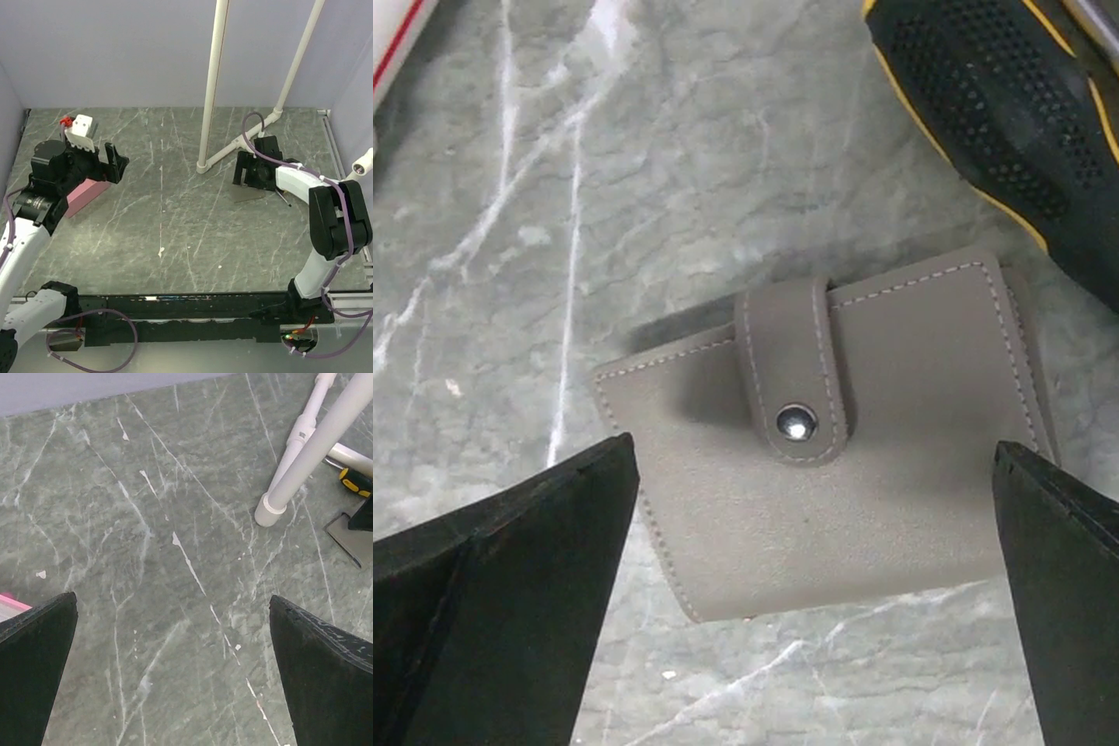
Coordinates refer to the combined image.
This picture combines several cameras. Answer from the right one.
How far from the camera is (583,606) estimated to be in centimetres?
12.5

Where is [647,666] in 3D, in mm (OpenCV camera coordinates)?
(-30, 91, 215)

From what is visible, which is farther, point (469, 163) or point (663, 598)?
point (663, 598)

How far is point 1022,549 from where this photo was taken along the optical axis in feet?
0.389

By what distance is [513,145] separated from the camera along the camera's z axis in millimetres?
178

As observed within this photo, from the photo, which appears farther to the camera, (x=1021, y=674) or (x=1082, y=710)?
(x=1021, y=674)

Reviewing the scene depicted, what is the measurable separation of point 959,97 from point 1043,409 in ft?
0.236

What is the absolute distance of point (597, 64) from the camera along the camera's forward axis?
0.165 meters

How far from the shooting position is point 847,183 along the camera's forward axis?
0.154 meters

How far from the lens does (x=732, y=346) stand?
161 mm

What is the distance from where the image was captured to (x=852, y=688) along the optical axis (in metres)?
0.194

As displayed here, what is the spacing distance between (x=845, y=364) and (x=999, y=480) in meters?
0.043

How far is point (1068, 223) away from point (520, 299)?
0.460 ft

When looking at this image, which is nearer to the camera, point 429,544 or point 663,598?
point 429,544

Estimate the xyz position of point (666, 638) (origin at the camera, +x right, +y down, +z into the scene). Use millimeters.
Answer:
(-23, 80, 210)

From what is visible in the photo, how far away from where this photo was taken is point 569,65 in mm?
167

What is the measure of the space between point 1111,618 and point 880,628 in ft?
0.373

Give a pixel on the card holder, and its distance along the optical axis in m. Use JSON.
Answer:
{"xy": [851, 466], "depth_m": 0.164}
